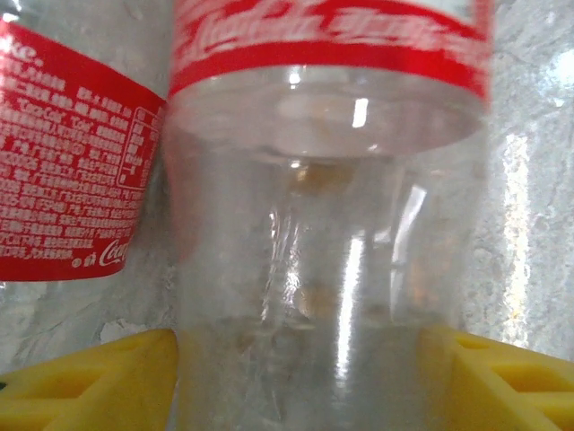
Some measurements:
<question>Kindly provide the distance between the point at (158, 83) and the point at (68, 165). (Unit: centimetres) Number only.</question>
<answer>5.5</answer>
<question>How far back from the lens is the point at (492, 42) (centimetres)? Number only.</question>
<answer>9.5</answer>
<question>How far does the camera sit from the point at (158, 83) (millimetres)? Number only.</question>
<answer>113</answer>
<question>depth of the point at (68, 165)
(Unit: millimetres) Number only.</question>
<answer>68</answer>
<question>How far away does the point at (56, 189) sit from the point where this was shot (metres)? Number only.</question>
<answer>0.068</answer>
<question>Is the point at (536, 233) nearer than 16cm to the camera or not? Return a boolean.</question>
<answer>True</answer>
